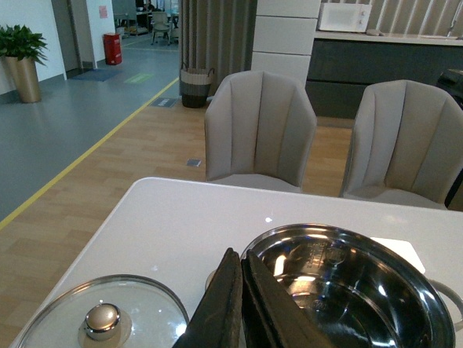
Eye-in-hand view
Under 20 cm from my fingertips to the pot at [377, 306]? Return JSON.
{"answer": false}
